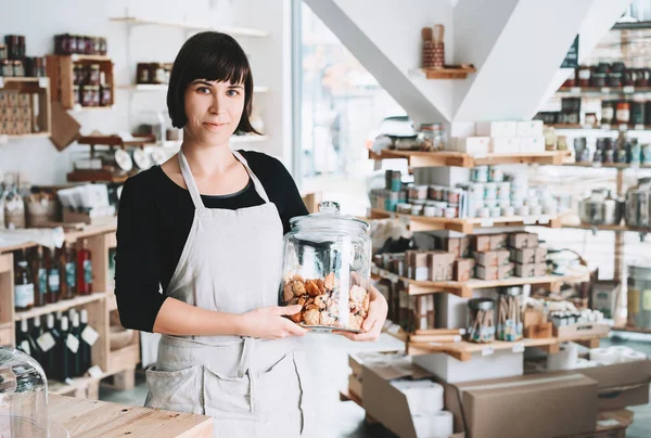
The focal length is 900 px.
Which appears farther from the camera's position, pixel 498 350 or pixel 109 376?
pixel 109 376

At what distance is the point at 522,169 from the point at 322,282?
9.40 ft

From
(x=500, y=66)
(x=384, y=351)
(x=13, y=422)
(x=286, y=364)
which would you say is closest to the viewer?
(x=13, y=422)

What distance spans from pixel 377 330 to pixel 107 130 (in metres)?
4.45

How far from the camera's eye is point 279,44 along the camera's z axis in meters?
7.57

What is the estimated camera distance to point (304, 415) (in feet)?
7.13

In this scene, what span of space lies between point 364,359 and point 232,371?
2.97 metres

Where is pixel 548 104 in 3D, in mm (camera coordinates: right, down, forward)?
(1788, -918, 7199)

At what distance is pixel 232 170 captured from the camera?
217cm

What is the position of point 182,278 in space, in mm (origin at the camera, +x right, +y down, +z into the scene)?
(-328, 136, 2066)

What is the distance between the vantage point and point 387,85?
472 centimetres

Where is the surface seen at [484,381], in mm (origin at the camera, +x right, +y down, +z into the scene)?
(820, 837, 4629)

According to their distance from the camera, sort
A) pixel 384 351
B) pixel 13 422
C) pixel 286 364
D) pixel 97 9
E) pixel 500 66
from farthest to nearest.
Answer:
1. pixel 97 9
2. pixel 384 351
3. pixel 500 66
4. pixel 286 364
5. pixel 13 422

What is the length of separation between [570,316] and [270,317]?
10.2 feet

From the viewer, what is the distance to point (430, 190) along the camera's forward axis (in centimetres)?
461

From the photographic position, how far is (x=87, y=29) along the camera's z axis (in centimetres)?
598

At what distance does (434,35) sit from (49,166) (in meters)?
2.67

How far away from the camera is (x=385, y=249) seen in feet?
16.3

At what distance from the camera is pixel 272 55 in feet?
25.0

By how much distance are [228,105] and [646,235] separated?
18.3ft

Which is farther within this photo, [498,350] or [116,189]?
[116,189]

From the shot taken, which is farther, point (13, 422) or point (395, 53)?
point (395, 53)

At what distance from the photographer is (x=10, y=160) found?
543cm
